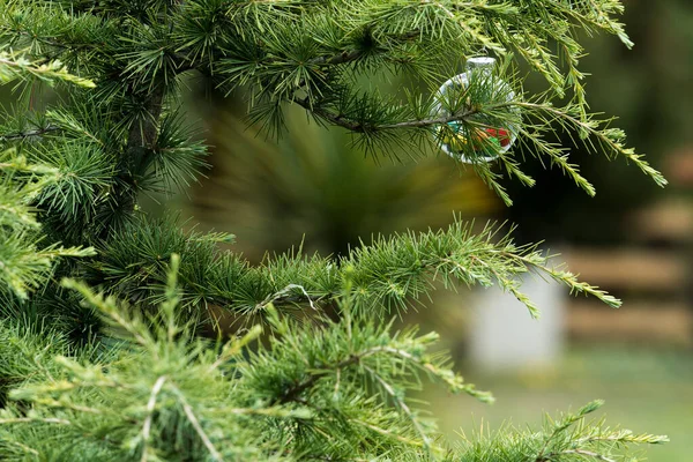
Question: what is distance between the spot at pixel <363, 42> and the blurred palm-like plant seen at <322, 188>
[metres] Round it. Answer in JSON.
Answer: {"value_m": 2.40}

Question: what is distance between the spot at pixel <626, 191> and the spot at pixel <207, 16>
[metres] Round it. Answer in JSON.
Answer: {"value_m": 4.96}

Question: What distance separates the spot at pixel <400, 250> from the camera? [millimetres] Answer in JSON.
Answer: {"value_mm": 2422}

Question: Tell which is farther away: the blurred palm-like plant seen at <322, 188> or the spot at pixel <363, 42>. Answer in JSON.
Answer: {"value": "blurred palm-like plant seen at <322, 188>"}

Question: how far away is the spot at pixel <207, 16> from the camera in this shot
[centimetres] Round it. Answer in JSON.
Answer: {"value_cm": 240}

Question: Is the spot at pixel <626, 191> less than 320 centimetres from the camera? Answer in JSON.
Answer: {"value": false}

